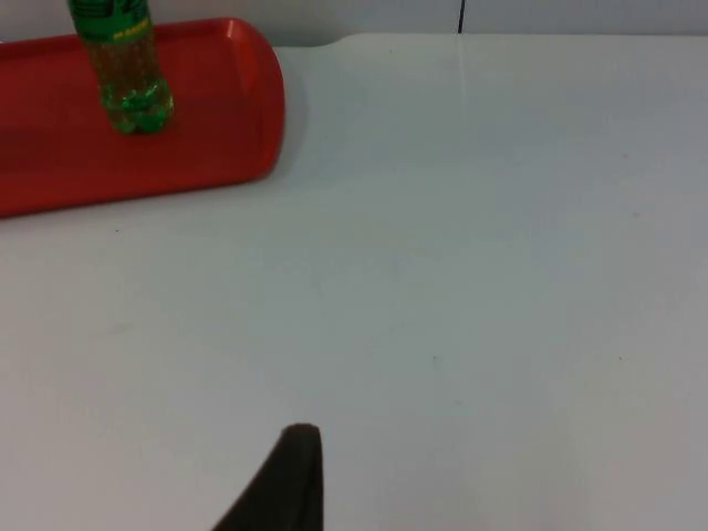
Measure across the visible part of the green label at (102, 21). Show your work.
Actual size ≈ 5.8 cm
Endpoints: (74, 21), (149, 21)
Size in pixels = 149 - 74 = 75 px
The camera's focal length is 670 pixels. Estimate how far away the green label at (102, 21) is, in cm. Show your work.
Distance from the camera = focal length × actual size / size in pixels = 670 × 5.8 / 75 = 51.8 cm
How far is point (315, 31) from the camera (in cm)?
74.1
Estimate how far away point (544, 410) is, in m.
0.44
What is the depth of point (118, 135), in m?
0.62
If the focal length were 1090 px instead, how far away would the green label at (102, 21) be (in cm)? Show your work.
Distance from the camera = focal length × actual size / size in pixels = 1090 × 5.8 / 75 = 84.3 cm
